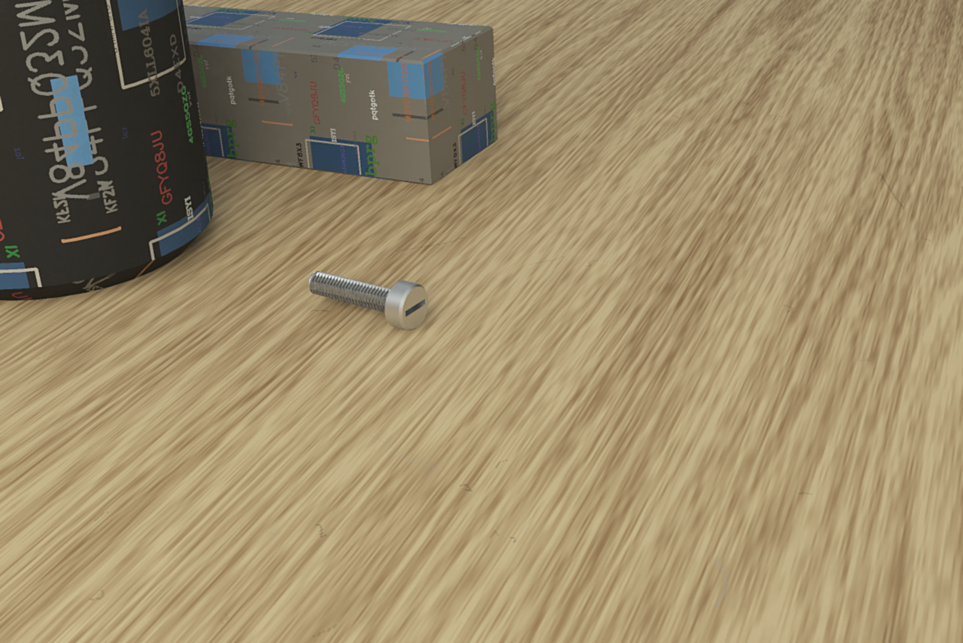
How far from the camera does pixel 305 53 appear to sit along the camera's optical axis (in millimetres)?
394

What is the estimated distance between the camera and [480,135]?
0.417 meters

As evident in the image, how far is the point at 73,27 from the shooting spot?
302mm

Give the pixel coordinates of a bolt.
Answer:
[393, 302]

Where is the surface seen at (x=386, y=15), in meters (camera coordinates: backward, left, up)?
(-0.608, 0.045, 0.145)

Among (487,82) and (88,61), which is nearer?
(88,61)

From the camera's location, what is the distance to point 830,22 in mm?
555

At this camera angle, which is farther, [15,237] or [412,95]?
[412,95]

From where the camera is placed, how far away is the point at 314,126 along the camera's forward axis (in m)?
0.404

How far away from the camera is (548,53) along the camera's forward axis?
0.530 m

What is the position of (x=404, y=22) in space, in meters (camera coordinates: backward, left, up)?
(-0.423, 0.025, 0.099)

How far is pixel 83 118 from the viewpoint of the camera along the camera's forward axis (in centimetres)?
31.1

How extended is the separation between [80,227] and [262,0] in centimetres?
36.1

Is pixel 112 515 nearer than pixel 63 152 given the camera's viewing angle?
Yes

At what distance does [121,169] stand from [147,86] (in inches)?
0.86

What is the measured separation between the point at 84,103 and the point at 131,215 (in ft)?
0.104

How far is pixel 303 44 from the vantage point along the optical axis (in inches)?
15.84

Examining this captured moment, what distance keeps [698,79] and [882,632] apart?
0.317 m
